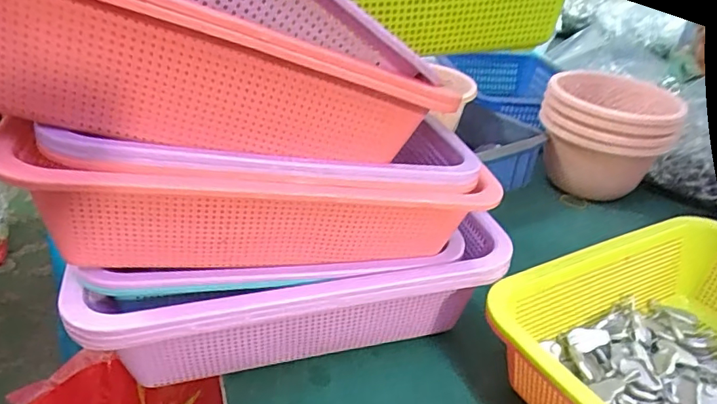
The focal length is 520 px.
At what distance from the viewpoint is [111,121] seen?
26.3 centimetres

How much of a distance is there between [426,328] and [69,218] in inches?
10.39

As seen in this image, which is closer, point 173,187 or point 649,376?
point 173,187

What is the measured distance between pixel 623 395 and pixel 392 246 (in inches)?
7.17

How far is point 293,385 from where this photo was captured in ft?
1.23

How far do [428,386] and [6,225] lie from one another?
1707 millimetres

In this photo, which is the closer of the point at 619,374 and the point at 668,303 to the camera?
the point at 619,374

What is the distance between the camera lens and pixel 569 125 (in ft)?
1.97

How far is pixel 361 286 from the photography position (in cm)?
33.5

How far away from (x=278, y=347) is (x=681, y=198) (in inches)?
21.24

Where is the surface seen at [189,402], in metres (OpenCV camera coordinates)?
(-0.190, 0.226, 0.586)

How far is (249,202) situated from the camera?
0.962ft

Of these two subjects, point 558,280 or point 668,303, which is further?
point 668,303

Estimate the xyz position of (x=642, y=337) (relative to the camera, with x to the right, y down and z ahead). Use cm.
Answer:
(21.8, 10.4, 39.9)

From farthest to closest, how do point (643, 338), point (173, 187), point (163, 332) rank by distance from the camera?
point (643, 338), point (163, 332), point (173, 187)

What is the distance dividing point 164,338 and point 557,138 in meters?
0.50

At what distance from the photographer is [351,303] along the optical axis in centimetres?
33.6

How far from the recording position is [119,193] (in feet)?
0.87

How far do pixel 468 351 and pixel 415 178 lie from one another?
0.17 m

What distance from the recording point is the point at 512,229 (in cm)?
57.4

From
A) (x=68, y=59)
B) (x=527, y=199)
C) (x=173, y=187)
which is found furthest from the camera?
(x=527, y=199)

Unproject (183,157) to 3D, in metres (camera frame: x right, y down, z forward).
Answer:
(-0.092, -0.024, 0.273)

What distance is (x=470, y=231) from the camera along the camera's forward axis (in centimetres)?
38.9
